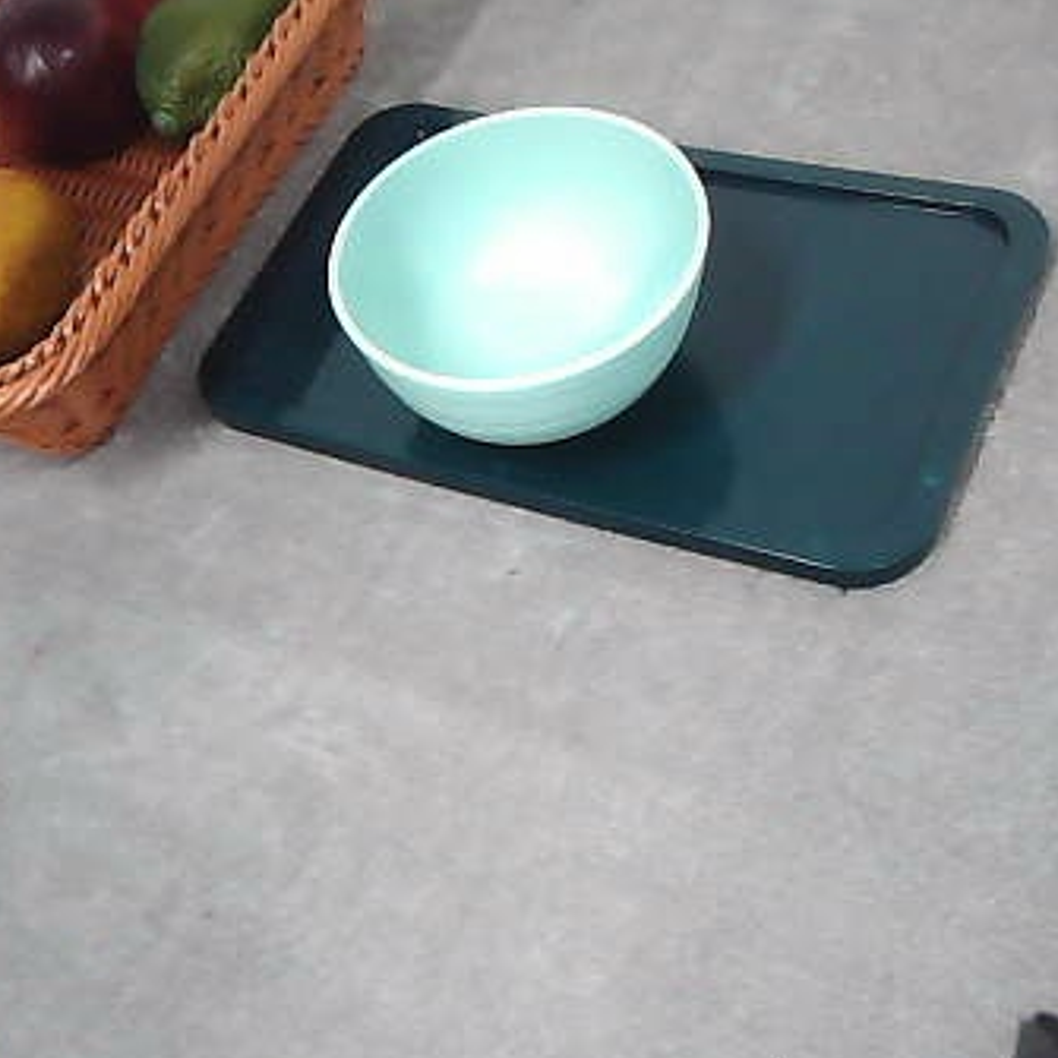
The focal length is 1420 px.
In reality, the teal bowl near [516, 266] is 11.8 centimetres wide.
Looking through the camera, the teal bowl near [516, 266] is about 49.1 centimetres away.
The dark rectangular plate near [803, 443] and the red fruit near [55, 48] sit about 31.7 centimetres from each other.
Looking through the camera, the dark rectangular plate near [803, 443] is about 45.2 centimetres away.
